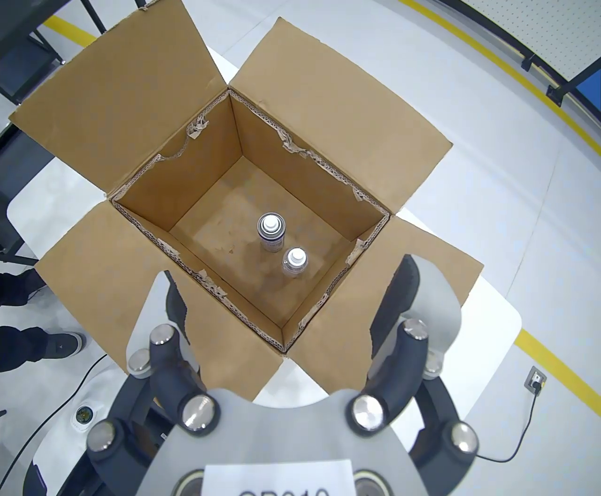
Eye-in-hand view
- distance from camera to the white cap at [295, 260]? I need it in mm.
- About 327 mm.
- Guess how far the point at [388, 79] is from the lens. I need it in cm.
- About 134.1 cm.
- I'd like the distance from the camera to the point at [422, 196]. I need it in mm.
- About 1185 mm.
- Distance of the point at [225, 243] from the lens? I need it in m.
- About 0.441 m.
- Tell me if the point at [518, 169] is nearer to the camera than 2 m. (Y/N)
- Y.
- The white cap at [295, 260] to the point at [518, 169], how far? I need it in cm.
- About 177.8 cm.
